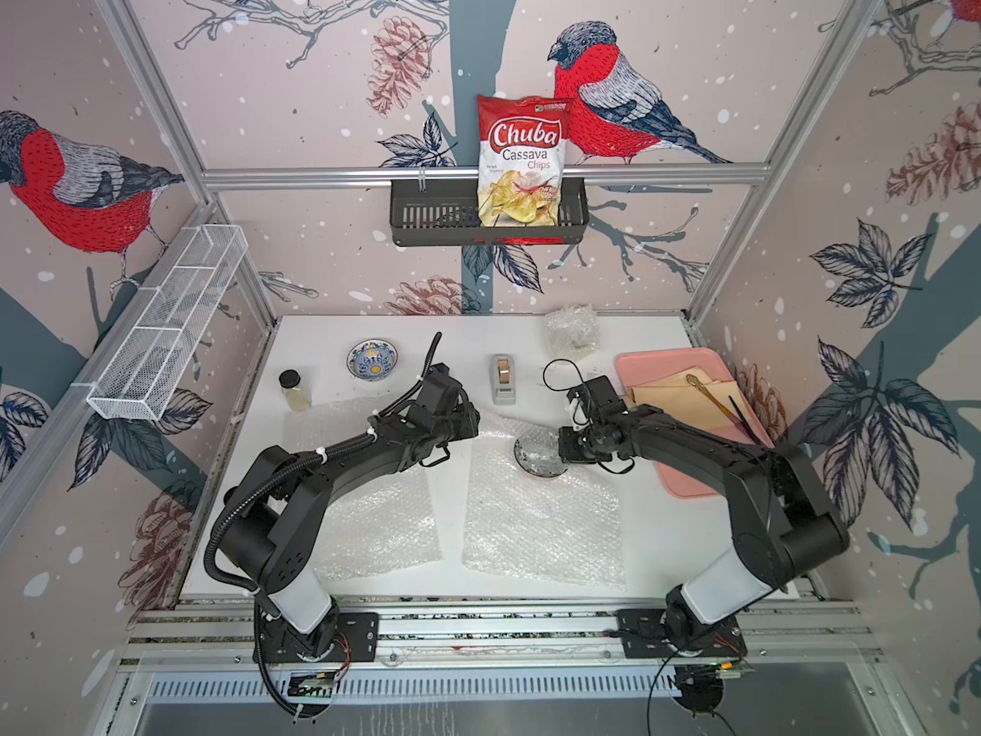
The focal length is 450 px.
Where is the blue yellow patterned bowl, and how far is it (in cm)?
(370, 359), 111.8 cm
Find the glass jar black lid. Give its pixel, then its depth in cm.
(298, 399), 101.3 cm
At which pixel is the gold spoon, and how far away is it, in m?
(690, 378), 1.083 m
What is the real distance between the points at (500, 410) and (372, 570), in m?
0.420
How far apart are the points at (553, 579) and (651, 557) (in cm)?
19.2
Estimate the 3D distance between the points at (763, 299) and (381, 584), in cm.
98.9
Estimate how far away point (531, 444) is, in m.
0.906
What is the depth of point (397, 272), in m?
1.167
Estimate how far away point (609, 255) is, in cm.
114.1
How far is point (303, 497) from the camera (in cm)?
46.3
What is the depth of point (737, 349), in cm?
110.5
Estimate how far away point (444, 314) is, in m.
1.269
